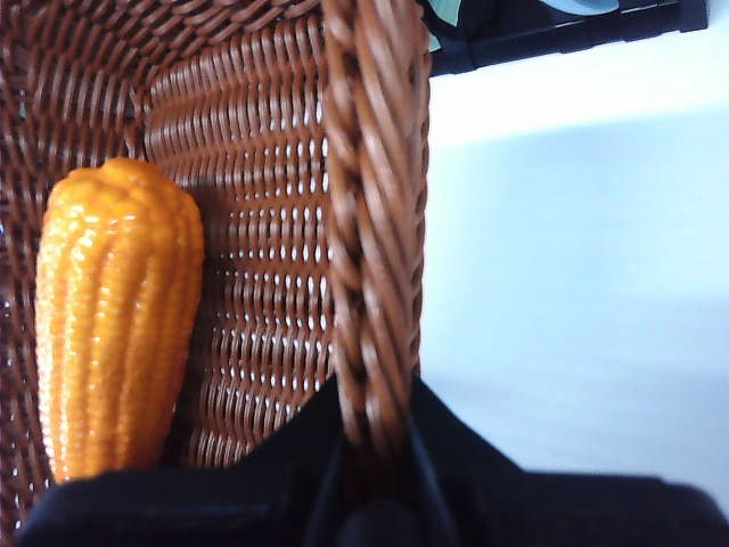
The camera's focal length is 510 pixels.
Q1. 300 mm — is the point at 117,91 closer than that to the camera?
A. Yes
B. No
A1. A

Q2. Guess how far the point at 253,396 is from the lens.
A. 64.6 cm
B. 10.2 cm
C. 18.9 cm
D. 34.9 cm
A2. C

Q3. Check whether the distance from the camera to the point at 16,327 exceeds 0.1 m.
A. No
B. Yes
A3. B

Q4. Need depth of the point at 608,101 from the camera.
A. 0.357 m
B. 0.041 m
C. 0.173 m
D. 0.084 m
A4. A

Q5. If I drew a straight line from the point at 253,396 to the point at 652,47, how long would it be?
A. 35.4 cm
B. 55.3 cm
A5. A

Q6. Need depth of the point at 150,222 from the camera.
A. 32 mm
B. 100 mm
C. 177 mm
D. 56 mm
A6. C

